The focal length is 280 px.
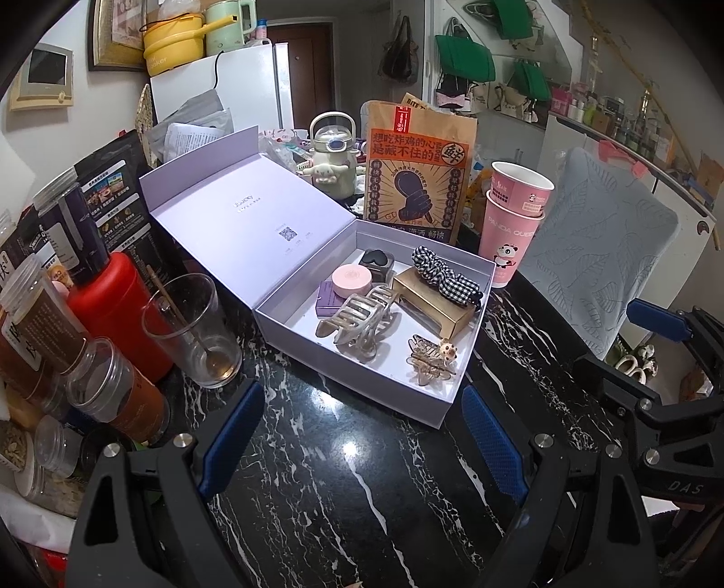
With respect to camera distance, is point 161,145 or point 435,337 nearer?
point 435,337

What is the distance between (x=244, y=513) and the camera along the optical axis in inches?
7.38

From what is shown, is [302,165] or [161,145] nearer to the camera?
[161,145]

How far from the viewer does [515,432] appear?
0.07 m

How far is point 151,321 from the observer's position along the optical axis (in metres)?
0.22

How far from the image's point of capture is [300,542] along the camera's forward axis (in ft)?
0.57

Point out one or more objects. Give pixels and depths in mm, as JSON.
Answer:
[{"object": "checkered scrunchie", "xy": [446, 274], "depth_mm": 314}, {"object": "pink round compact", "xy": [351, 278], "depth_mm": 342}, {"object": "bear", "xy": [430, 360], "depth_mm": 274}, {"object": "open lilac box", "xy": [344, 380], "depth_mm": 276}, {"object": "gold case", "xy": [435, 301], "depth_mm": 313}, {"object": "brown paper bag", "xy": [416, 181], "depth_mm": 363}]

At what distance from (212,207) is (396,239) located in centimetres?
26.7

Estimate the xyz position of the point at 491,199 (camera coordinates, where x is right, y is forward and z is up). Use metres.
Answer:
(0.167, 0.311, 0.137)

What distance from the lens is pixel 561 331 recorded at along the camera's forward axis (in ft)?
1.08

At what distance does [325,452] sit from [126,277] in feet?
0.89

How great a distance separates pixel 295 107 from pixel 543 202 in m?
3.82

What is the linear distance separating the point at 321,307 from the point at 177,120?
529 mm

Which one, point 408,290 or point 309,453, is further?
point 408,290

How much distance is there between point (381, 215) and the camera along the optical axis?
0.41 m

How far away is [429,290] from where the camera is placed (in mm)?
324

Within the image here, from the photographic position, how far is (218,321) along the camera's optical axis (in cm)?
24.1

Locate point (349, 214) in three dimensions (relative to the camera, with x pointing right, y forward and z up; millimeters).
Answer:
(-18, 406, 140)
